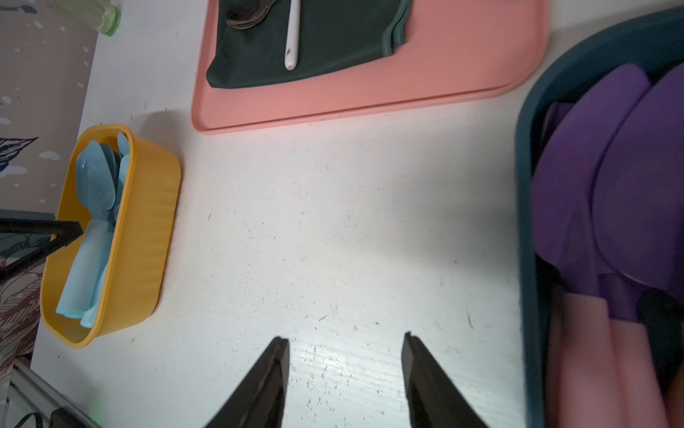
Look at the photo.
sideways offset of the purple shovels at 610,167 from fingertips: right 14.5 cm
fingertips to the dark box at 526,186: right 8.7 cm, then up 4.7 cm, then forward 4.6 cm
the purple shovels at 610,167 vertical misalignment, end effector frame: up 5.0 cm
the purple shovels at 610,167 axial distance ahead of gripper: 6.5 cm
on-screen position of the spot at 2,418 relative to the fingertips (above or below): below
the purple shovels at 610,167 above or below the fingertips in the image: above
